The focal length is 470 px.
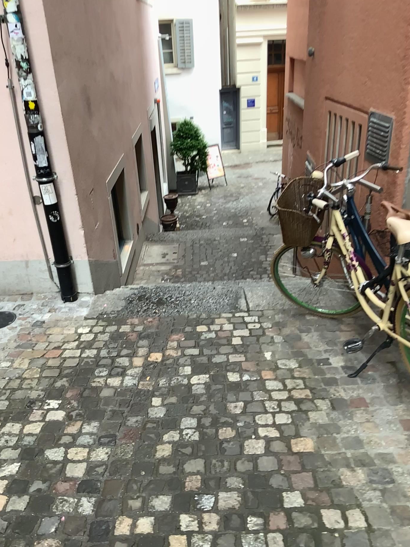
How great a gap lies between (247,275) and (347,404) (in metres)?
2.25

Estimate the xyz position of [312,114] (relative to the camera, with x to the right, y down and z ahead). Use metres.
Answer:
(1.05, -1.56, 4.65)

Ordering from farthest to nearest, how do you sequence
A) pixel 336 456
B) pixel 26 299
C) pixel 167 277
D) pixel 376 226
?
pixel 167 277
pixel 26 299
pixel 376 226
pixel 336 456

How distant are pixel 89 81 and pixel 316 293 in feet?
8.34

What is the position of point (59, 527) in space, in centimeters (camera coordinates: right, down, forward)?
(-57, 100, 188)

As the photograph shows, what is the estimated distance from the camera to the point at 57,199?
11.6 feet

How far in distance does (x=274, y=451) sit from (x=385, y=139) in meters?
2.22

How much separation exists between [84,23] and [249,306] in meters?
2.61

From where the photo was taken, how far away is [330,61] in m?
4.13

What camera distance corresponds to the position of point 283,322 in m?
3.41

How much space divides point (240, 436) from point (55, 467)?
87 centimetres

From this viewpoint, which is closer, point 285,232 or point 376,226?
point 285,232

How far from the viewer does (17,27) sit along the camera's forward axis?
3001mm

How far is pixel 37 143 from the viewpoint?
3.30 meters

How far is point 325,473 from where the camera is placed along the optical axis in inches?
81.4

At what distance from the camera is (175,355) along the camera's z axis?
121 inches

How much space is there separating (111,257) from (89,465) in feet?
9.05

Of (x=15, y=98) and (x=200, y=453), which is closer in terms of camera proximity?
(x=200, y=453)

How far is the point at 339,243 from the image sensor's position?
2.83 m

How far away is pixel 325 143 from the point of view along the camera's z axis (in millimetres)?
4343

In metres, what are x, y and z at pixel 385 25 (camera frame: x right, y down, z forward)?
(1.18, -1.62, 3.09)

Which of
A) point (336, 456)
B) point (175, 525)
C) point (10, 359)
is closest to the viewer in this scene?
point (175, 525)

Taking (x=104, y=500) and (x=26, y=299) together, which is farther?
(x=26, y=299)
